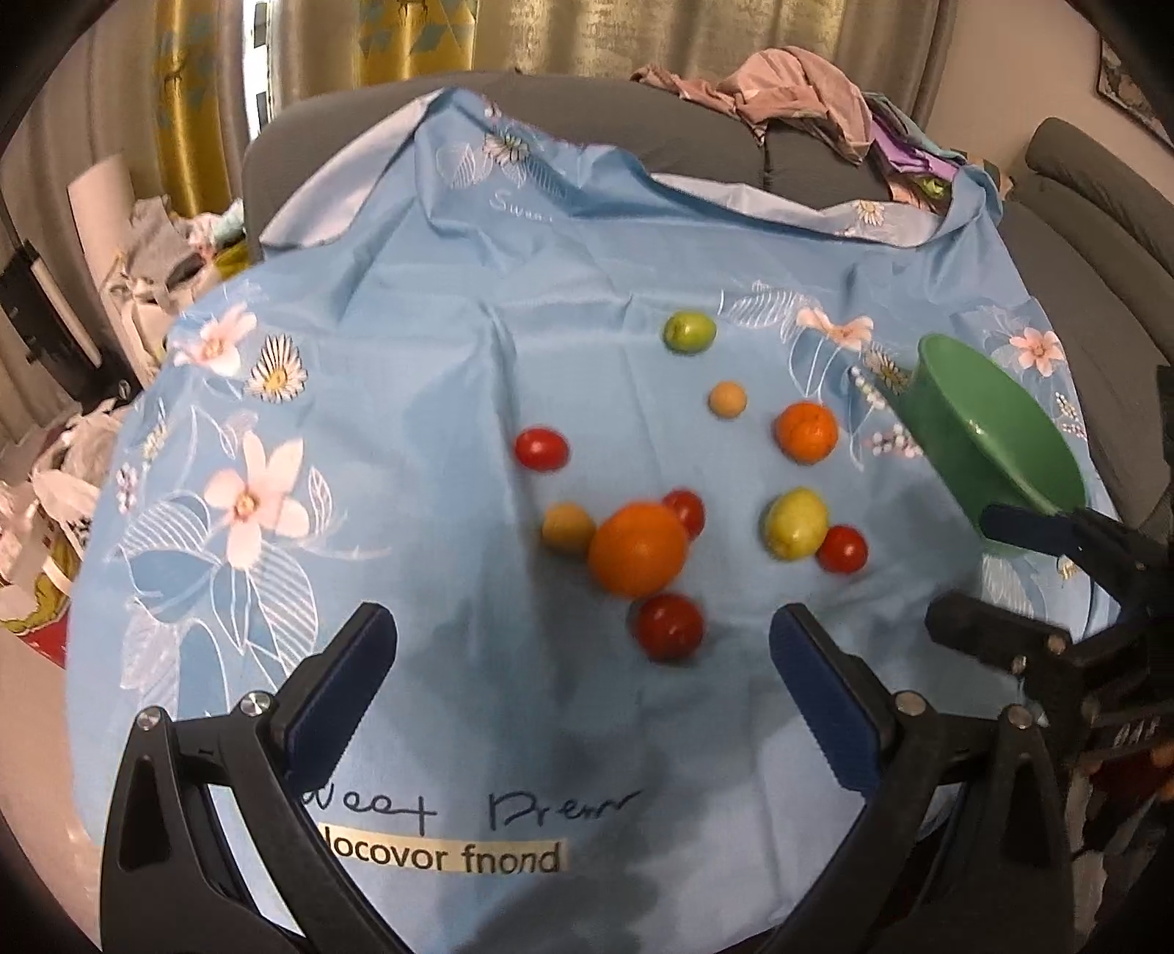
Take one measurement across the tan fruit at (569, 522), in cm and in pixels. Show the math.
Actual size ≈ 2.5 cm
Opposite edges: (561, 554), (575, 503)
Apparent size = √((575 - 561)² + (554 - 503)²) = 53 px
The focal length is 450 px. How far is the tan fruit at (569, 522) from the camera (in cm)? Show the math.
Depth = focal length × actual size / apparent size = 450 × 2.5 / 53 = 21.2 cm
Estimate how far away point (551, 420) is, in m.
0.278
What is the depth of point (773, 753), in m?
0.151
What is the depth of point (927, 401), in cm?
24.8
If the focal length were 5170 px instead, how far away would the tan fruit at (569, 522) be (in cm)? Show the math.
Depth = focal length × actual size / apparent size = 5170 × 2.5 / 53 = 243.9 cm
